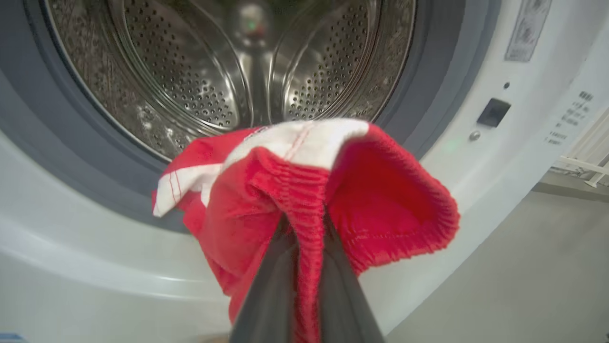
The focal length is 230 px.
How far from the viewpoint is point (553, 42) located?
0.504ft

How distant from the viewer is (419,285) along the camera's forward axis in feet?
0.99

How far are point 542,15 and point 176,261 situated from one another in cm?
38.0

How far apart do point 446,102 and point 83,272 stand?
35.7 centimetres

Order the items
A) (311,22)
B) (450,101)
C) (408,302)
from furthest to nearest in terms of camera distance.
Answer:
(311,22), (408,302), (450,101)

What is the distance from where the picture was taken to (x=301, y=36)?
1.526 ft

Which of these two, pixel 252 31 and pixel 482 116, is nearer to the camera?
pixel 482 116

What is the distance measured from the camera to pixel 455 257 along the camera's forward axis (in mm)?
273

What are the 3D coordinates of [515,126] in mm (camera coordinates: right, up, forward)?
(180, 47, 190)

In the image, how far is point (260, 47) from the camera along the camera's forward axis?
474 mm

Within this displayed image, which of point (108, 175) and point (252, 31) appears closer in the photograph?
point (108, 175)

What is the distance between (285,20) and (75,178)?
0.44m

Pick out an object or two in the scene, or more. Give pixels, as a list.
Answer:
- grey gasket (95, 153)
- steel drum (214, 71)

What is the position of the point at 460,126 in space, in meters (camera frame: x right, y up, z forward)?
(0.132, 0.046, 0.192)

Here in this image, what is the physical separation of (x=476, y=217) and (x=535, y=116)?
11.0 cm

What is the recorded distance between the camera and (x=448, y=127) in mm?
194

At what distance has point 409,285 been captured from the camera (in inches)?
11.87

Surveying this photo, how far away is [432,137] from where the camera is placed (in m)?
0.20
